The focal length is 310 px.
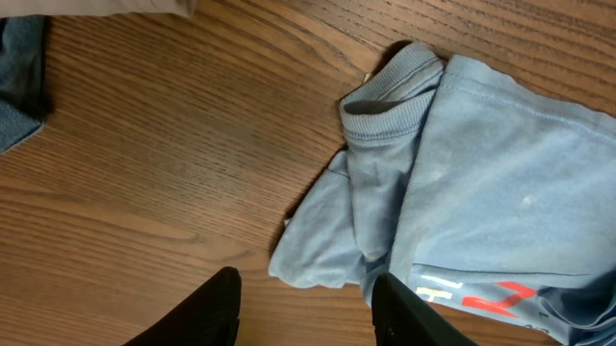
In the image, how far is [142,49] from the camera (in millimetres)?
165

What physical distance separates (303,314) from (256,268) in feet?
0.222

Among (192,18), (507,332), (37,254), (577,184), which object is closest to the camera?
(192,18)

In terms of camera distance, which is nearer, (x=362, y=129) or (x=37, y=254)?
(x=362, y=129)

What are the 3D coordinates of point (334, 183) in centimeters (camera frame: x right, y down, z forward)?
(1.6, 0.6, 20.1)

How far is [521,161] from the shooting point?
0.619 feet

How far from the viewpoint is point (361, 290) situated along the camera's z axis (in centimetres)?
26.1

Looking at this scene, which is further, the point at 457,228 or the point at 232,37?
the point at 457,228

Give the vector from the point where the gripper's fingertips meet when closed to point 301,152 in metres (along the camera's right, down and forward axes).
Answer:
(-0.004, -0.047, 0.102)

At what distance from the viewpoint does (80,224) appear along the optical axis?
0.715 ft

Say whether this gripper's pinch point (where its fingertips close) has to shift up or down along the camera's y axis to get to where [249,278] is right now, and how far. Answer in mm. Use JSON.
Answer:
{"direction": "down", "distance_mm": 50}

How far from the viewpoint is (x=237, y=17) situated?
159 mm

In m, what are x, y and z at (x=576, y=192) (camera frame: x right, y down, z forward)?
(0.174, 0.012, 0.201)

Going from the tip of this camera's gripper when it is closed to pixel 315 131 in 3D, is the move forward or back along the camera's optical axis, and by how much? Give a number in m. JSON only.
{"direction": "forward", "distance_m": 0.095}

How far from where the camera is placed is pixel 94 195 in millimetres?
207

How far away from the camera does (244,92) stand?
0.583 ft

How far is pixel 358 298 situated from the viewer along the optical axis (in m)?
0.266

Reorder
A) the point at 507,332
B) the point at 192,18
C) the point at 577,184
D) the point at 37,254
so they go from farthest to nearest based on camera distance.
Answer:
1. the point at 507,332
2. the point at 37,254
3. the point at 577,184
4. the point at 192,18

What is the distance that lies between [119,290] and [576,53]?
352 millimetres

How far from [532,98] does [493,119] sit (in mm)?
33

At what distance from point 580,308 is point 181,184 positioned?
1.053 ft

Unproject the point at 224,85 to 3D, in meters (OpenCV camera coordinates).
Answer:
(-0.047, -0.050, 0.175)

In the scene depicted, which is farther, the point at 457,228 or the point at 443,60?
the point at 457,228

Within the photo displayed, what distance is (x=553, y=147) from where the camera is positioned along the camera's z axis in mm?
190

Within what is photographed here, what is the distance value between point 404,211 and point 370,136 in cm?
5.6

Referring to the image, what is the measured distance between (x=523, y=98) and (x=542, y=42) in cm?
3.0

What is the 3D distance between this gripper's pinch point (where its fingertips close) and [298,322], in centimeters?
20.8
